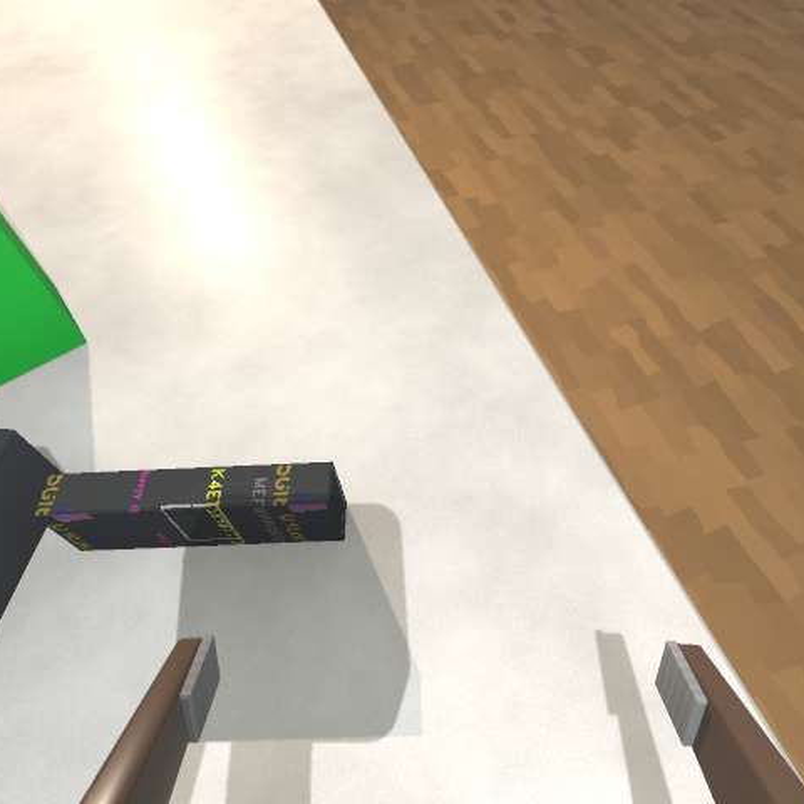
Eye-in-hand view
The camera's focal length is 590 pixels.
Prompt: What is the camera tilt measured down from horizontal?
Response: 54 deg

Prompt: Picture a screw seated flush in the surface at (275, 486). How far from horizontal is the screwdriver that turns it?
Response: 90 deg

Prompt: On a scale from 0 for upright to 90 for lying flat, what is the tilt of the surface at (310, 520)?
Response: 0 deg

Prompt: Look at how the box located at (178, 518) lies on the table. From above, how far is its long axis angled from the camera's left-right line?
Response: 0 deg

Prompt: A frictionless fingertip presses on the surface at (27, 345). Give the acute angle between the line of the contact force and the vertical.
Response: 90 deg

